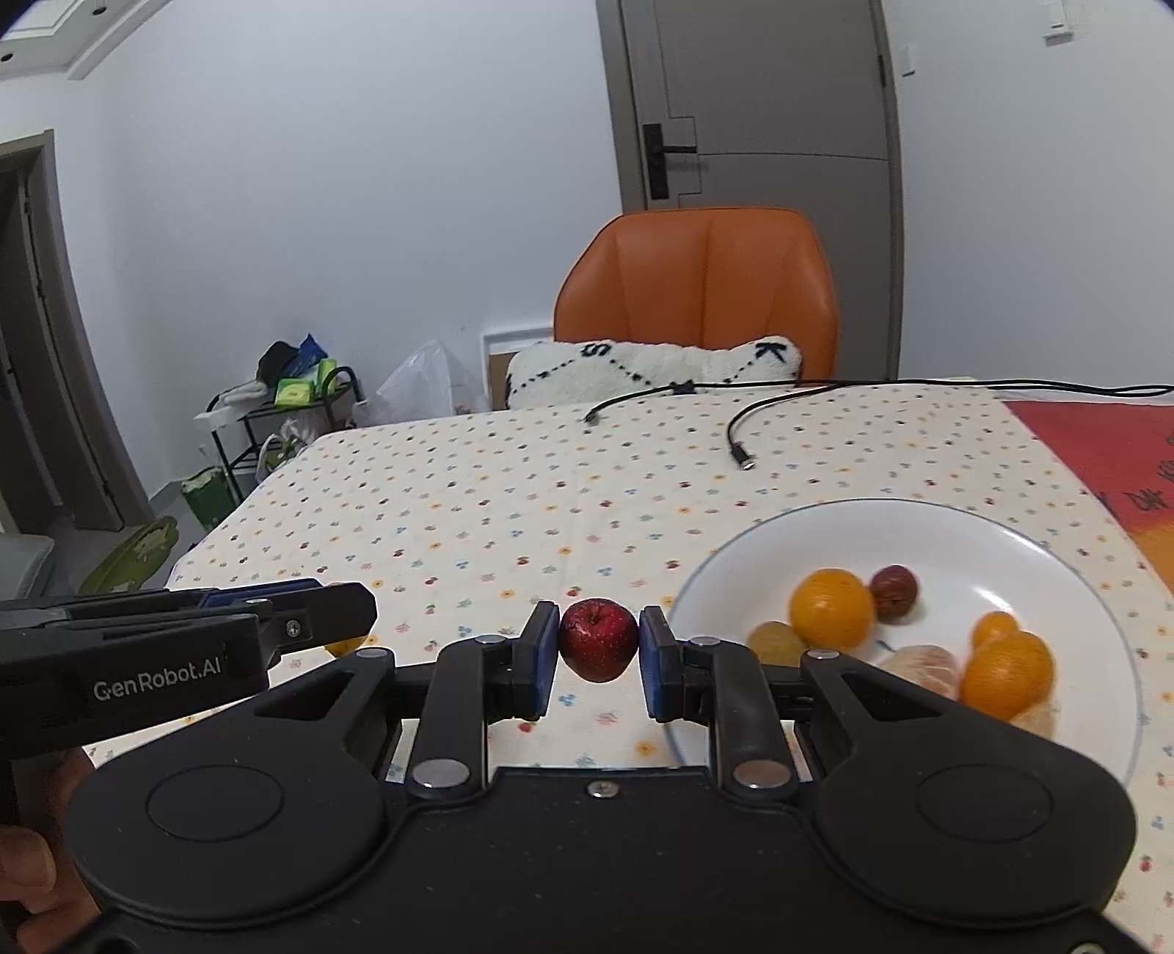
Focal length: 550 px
Input: What width must the gripper clear to close on the small red apple at (x=596, y=634)?
Output: 2.0 cm
Input: How far from the white fuzzy cushion at (x=556, y=372) is the white bowl at (x=972, y=564)?
Output: 71.5 cm
Input: How far does the white fuzzy cushion at (x=556, y=372) lie from the point of view of this shot?
Output: 85.8 cm
Input: How do the white bowl at (x=972, y=564) and the small red apple at (x=596, y=634) compare, which is closer to the camera?
Output: the small red apple
